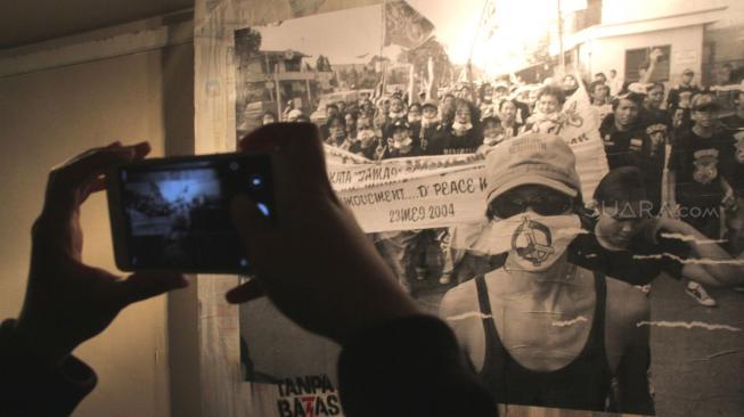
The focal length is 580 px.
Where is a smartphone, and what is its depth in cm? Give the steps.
Pixel: (186, 211)
Edges: (112, 230), (272, 189)
Apparent span = √((272 − 112)² + (230 − 189)²) = 165 px
Actual span ≈ 14.0 cm
Distance = focal length × actual span / apparent span = 580 × 14.0 / 165 = 49.2 cm
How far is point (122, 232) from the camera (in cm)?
50.6
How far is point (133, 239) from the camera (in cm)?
50.6
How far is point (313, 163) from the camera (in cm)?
40.7
